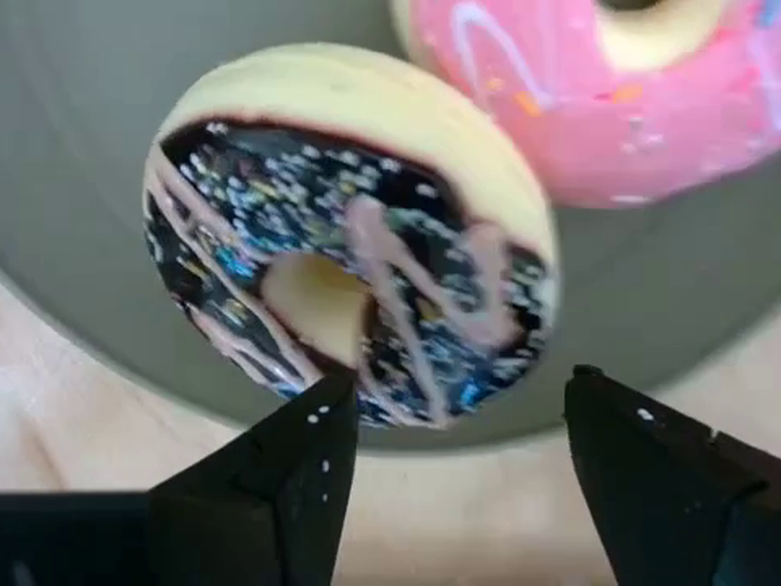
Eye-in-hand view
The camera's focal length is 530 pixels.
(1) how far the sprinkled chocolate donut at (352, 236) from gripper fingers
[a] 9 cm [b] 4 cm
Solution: b
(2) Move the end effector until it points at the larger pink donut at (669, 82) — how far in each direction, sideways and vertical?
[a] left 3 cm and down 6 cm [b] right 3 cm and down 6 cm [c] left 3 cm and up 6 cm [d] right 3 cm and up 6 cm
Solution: d
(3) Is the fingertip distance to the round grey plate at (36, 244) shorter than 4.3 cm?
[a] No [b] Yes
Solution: a
